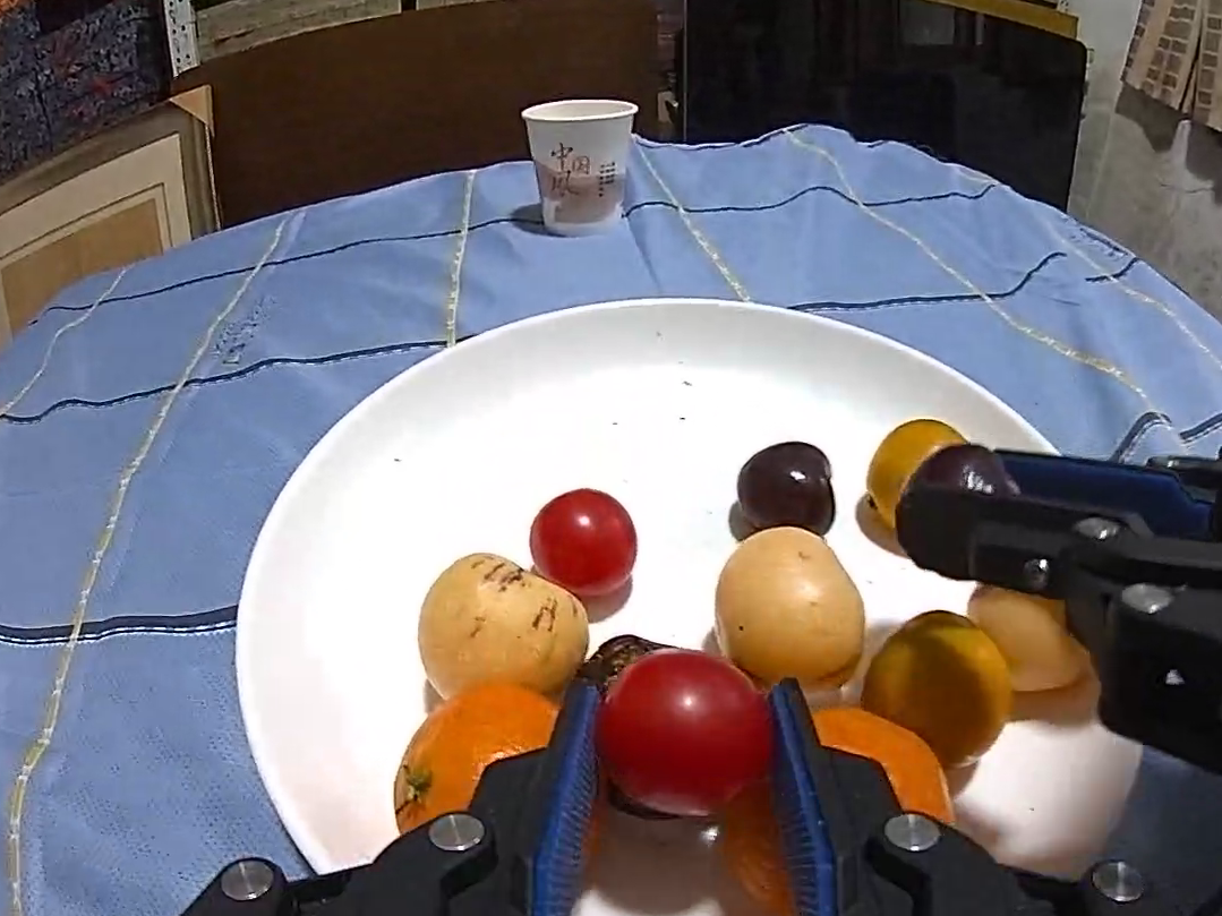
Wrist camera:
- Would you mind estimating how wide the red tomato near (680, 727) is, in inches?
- 1.1 inches
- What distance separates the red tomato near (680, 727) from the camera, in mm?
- 105 millimetres
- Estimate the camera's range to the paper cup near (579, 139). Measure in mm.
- 374 millimetres
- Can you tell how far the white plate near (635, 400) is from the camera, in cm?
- 26.8 centimetres
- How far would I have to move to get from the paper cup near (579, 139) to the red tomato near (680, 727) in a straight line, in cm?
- 38.5 centimetres
